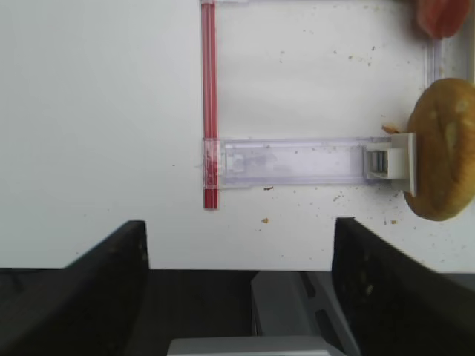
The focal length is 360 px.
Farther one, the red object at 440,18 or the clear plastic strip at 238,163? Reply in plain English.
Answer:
Measured from the camera, the farther of the red object at 440,18 and the clear plastic strip at 238,163 is the clear plastic strip.
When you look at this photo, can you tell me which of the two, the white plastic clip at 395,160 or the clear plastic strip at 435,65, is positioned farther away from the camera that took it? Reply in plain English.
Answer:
Of the white plastic clip at 395,160 and the clear plastic strip at 435,65, the one sitting further away is the clear plastic strip.
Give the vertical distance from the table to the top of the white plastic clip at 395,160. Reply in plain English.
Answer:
The top of the white plastic clip at 395,160 is 6.0 cm above the table.
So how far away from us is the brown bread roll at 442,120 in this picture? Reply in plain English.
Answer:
The camera is separated from the brown bread roll at 442,120 by 20.3 cm.
